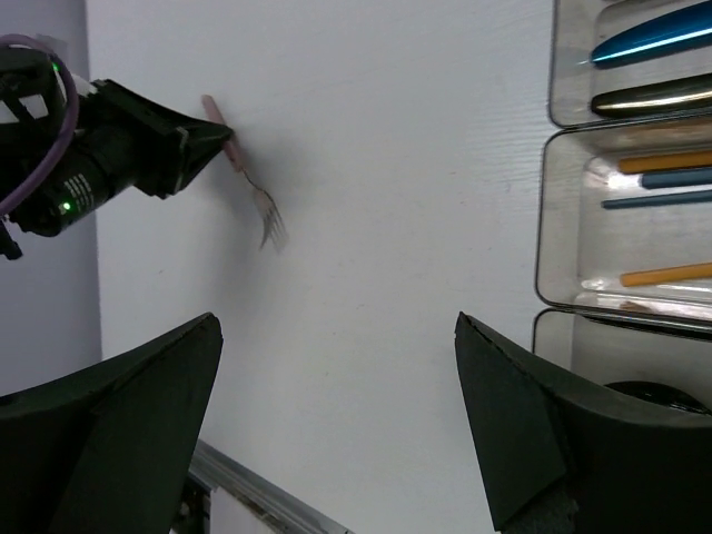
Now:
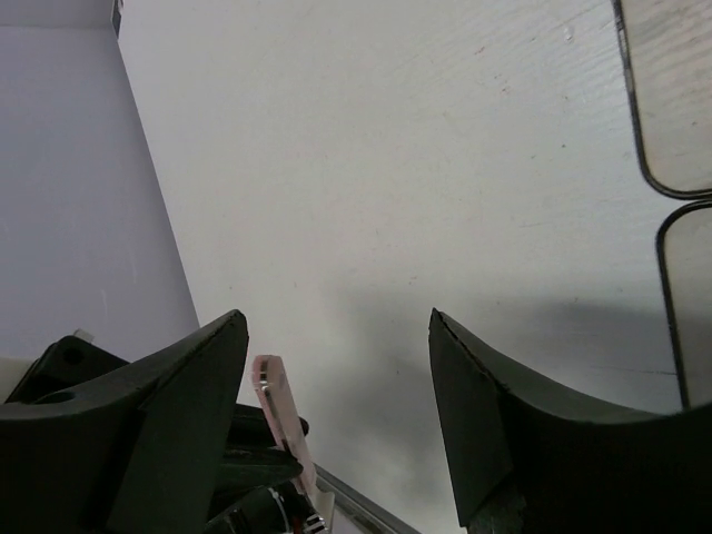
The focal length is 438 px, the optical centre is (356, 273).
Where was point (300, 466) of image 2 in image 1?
moved
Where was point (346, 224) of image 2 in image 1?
[312, 249]
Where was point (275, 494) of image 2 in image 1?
hidden
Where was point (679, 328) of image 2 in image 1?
hidden
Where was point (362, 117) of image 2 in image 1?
[351, 177]
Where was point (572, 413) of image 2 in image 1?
on the gripper
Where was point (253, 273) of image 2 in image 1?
[193, 263]
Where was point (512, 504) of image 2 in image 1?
on the gripper
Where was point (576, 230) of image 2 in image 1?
[486, 301]
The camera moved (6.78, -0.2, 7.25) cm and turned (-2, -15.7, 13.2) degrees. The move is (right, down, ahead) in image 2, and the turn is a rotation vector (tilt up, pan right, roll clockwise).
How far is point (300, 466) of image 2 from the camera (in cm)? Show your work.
Match in image 1: it moved, so can't triangulate
Depth ~ 19.3 cm
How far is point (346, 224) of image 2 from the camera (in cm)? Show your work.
Match in image 1: (312, 249)
Lens distortion: small
Without the rotation = (312, 249) rotated by (2, 15.7, -13.2) degrees = (426, 230)
Shift in x = 426 - 346 = 80 px
Pixels from centre = 426 - 356 = 70 px
Depth = (focal length * move right - pixels from centre * move ahead) / shift = (438 * 6.78 - 70 * 7.25) / 80 = (2969.64 - 507.5) / 80 = 2462.14 / 80 = 30.8 cm
